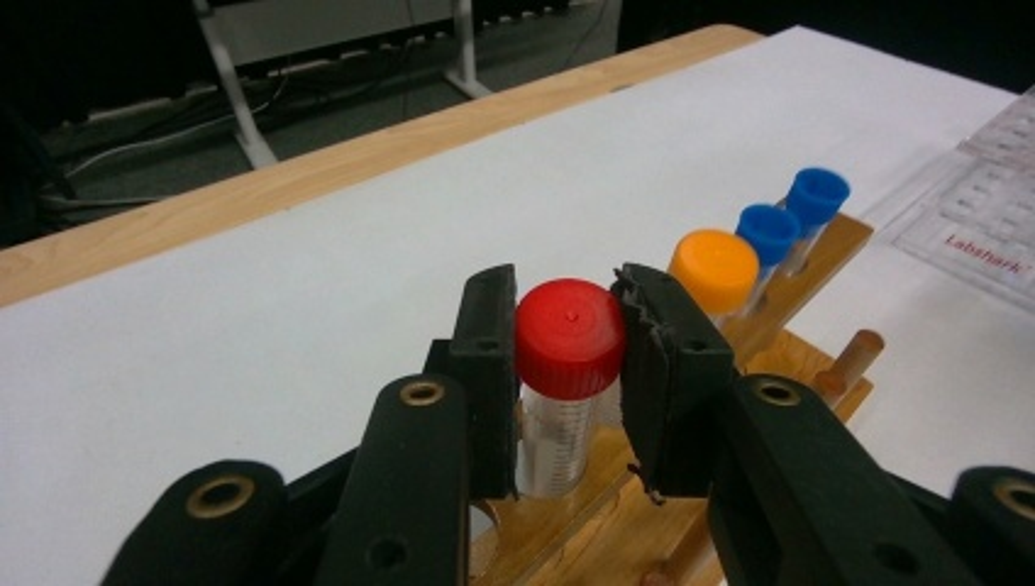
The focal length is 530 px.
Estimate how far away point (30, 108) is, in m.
1.547
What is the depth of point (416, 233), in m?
0.338
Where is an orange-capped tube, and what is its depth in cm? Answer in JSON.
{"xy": [714, 267], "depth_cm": 13.0}
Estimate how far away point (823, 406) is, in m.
0.069
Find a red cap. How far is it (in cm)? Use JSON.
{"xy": [569, 345], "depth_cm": 9.3}
